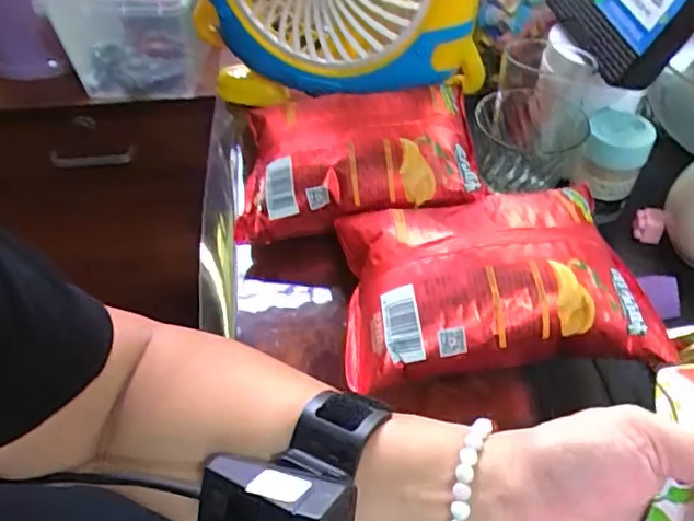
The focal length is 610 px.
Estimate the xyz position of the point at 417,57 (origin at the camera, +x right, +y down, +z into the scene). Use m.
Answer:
(0.056, -0.161, 0.483)

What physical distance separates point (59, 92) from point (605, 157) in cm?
58.0

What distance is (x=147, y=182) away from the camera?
817mm

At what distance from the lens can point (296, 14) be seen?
0.54 meters

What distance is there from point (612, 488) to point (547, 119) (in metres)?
0.32

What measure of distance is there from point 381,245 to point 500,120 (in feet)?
0.62

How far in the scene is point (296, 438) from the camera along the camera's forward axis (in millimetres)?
283

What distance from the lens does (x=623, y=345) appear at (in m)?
0.34

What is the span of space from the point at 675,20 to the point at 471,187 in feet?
0.54

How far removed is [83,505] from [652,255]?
0.46 meters

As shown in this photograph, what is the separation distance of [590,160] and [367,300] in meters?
0.21

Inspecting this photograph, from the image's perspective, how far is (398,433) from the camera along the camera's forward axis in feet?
0.92

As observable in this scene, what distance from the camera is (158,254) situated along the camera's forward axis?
0.97m

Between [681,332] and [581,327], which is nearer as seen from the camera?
[581,327]

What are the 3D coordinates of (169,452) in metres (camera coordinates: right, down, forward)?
(-0.087, 0.094, 0.296)

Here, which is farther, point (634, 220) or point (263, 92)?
point (263, 92)

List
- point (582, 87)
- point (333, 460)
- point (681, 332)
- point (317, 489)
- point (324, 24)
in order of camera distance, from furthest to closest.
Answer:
1. point (324, 24)
2. point (582, 87)
3. point (681, 332)
4. point (333, 460)
5. point (317, 489)

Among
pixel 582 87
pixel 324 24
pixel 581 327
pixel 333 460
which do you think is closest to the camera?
pixel 333 460

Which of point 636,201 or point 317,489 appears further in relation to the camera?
point 636,201

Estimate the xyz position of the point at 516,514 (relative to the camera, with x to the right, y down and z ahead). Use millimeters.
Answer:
(70, 105, 251)

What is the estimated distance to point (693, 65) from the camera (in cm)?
47.3

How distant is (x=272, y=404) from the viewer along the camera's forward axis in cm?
29.6

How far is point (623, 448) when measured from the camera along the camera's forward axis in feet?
0.80
